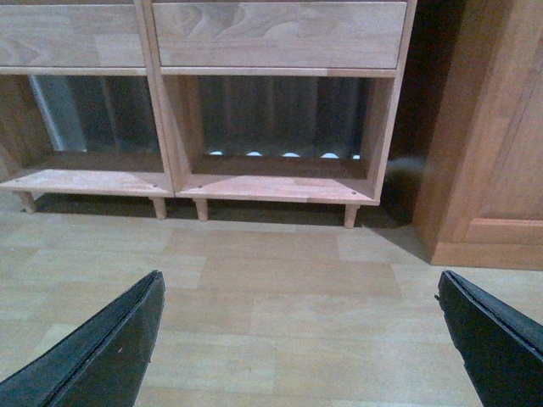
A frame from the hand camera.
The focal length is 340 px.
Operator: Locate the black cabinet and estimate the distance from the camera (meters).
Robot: There isn't a black cabinet in this view.
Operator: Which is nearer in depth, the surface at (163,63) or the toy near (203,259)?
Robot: The camera can't see the toy from here.
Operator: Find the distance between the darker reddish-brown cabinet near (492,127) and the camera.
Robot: It's roughly 0.727 m from the lens.
